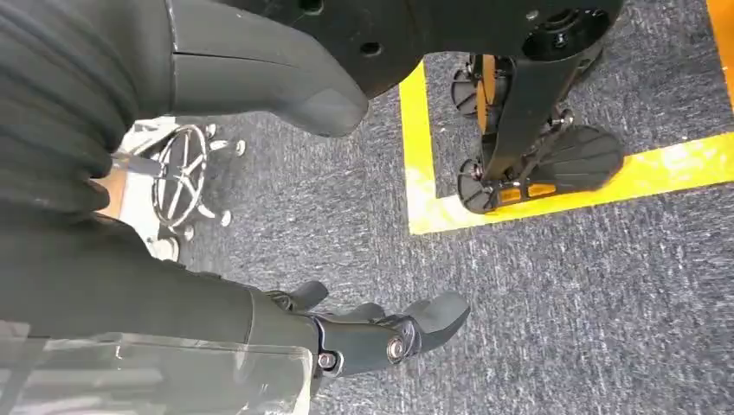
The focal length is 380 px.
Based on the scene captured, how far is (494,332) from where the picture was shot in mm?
674

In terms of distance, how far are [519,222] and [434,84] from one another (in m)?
0.36

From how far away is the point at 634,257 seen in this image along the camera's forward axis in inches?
22.39

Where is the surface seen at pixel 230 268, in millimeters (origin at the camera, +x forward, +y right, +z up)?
(1131, -412, -175)

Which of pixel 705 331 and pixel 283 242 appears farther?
pixel 283 242

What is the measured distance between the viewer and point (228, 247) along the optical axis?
1.15m

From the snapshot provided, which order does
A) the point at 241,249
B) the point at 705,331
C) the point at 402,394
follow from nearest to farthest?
the point at 705,331 < the point at 402,394 < the point at 241,249

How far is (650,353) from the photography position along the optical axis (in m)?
0.54

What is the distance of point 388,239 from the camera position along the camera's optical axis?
2.745ft

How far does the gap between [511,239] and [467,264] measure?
95mm

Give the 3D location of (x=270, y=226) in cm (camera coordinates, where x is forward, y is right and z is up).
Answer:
(105.9, -27.3, -4.4)

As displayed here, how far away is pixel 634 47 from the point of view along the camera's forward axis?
24.28 inches

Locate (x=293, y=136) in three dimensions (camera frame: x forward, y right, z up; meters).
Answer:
(1.066, -0.208, 0.212)

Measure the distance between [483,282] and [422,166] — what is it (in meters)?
0.28

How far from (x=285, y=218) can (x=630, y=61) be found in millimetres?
827

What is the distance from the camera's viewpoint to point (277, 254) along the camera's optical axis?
1025mm

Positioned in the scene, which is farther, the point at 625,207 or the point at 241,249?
the point at 241,249

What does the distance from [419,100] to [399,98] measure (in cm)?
5.4

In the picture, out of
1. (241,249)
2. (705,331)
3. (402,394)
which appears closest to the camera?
(705,331)

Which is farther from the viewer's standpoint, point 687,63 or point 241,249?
point 241,249

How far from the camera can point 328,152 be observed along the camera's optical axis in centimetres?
98.0

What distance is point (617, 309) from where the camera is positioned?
57.1cm

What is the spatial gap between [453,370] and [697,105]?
1.919 ft
